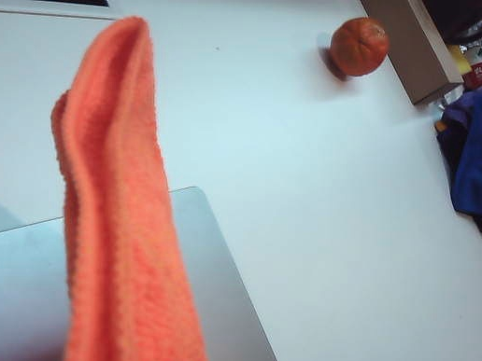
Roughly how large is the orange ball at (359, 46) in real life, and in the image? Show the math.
Actual span ≈ 7.4 cm
Edges: (340, 27), (379, 65)
Span in the image = √((379 − 340)² + (65 − 27)²) = 54 px
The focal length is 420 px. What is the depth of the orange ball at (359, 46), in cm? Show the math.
Distance = focal length × actual span ÷ span in the image = 420 × 7.4 ÷ 54 = 57.6 cm
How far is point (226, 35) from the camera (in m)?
0.50
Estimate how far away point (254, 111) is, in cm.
48.0
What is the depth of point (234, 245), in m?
0.39
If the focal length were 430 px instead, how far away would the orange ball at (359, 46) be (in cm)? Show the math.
Distance = focal length × actual span ÷ span in the image = 430 × 7.4 ÷ 54 = 58.9 cm
